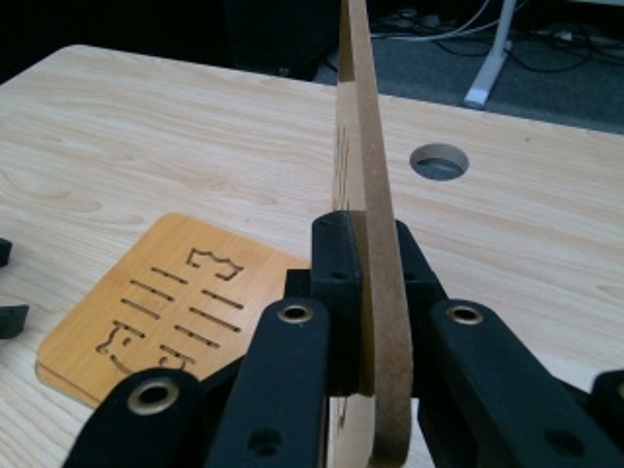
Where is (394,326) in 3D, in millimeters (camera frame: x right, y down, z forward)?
(14, 15, 69)

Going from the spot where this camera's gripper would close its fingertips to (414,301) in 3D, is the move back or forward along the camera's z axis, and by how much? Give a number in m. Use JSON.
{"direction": "back", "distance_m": 0.029}

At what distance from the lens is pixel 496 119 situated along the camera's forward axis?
39.1 cm

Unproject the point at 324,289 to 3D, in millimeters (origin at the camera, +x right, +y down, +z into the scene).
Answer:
(3, 11, 84)

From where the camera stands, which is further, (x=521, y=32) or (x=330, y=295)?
(x=521, y=32)

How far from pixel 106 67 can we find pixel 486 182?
1.583ft

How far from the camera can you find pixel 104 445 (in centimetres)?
5.1

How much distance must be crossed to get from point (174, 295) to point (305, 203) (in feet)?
0.41

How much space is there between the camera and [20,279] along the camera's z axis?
1.079ft

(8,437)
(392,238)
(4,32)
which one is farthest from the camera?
(4,32)

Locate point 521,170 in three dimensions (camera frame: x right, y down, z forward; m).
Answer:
(0.173, -0.052, 0.345)

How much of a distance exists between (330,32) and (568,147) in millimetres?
1517

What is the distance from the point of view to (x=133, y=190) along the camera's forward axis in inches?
15.08

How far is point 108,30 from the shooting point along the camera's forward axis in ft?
3.71

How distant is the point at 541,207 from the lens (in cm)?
31.8

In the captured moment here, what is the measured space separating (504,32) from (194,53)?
110.9 centimetres

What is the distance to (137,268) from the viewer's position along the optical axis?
0.31 meters

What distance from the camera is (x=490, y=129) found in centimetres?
38.4

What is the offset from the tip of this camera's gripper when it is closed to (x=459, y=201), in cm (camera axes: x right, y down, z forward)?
(10.5, -3.2, 21.9)

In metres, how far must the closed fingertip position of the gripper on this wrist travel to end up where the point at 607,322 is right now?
0.23

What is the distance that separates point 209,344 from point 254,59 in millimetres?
1642

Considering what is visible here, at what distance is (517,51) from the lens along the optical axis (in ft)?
5.34

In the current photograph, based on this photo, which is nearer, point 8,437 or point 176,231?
point 8,437

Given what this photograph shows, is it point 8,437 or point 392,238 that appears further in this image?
point 8,437

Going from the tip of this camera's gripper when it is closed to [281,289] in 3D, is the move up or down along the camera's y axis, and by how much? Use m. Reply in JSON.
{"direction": "down", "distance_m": 0.031}

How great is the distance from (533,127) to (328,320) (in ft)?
1.25

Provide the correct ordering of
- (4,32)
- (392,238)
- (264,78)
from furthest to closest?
(4,32) > (264,78) > (392,238)
